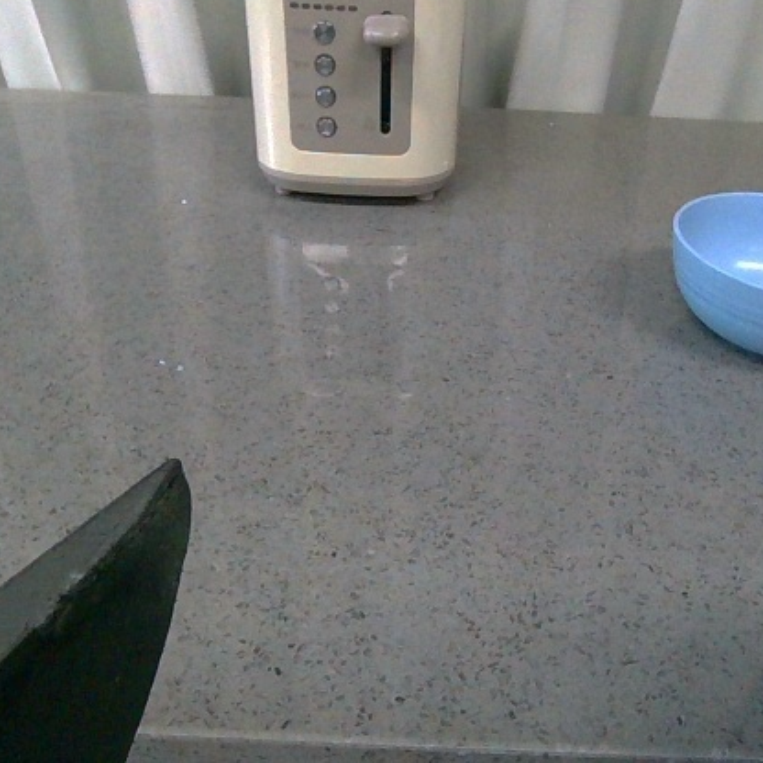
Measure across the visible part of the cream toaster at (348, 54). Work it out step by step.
Physical size ≈ 14.2 cm
Edges: (250, 54), (461, 54)
Size in the image = 461 - 250 = 211 px
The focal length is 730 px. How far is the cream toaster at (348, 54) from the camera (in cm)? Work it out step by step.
Distance = focal length * physical size / size in the image = 730 * 14.2 / 211 = 49.1 cm
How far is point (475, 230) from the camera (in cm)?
52.2
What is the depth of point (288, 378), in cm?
36.3
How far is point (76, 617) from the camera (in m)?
0.072
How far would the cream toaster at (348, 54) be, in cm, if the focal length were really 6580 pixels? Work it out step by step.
Distance = focal length * physical size / size in the image = 6580 * 14.2 / 211 = 442.8 cm
